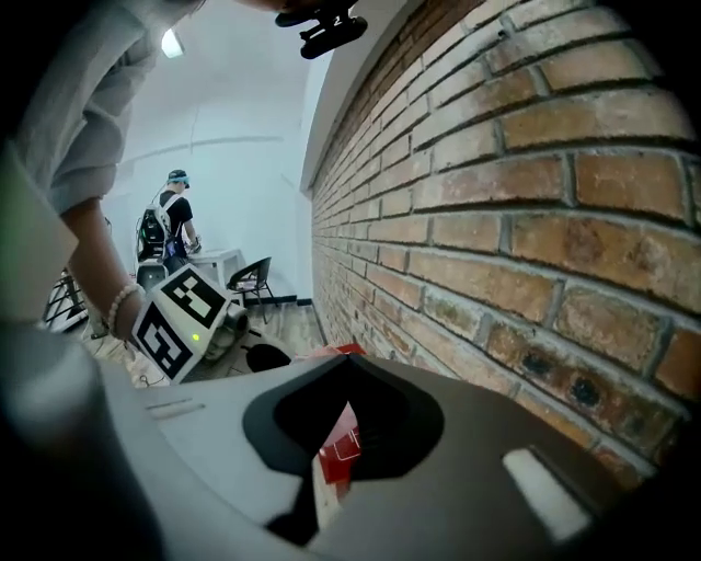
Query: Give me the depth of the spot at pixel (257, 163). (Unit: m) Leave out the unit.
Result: 1.65
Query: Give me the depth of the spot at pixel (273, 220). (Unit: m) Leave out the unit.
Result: 1.86
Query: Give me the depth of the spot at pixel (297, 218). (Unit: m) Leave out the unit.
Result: 1.91
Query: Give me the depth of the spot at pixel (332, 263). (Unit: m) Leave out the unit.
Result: 0.94
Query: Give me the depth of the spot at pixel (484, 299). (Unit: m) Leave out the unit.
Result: 0.17
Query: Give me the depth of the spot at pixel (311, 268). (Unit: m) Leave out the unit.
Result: 2.09
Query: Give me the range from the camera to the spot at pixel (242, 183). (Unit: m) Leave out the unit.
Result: 1.65
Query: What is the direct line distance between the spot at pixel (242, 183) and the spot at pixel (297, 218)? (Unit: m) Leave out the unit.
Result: 0.83
